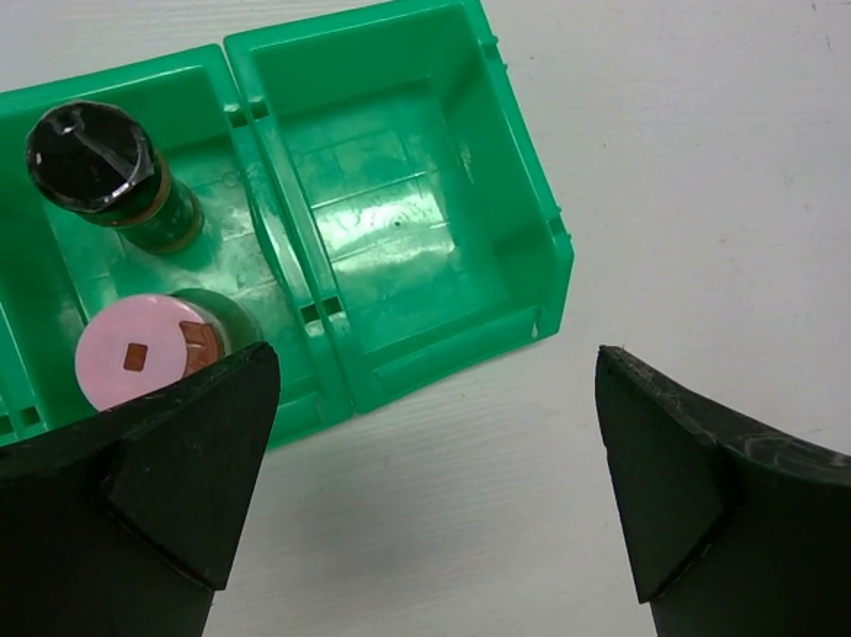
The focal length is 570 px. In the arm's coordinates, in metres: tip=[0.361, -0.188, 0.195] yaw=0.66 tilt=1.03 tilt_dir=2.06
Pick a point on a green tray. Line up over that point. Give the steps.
Green tray: pixel (400, 215)
Where the gripper would land: (372, 360)
Offset right in the image ~ 0.021 m
Offset up in the image ~ 0.084 m
Image right, in the arm's axes = (cos(yaw), sin(yaw)) = (cos(0.66), sin(0.66)) = (0.790, 0.613)
Image up, in the arm's axes = (-sin(yaw), cos(yaw)) = (-0.613, 0.790)
Move = offset right * image right + offset up * image up = 0.021 * (0.790, 0.613) + 0.084 * (-0.613, 0.790) = (-0.035, 0.079) m
Target = tip + move = (0.361, -0.188) + (-0.035, 0.079) = (0.326, -0.109) m
Length of the move = sqrt((-0.035)**2 + 0.079**2) = 0.086 m
Lined up before the move (within 0.02 m)? 0.086 >= 0.02, so no
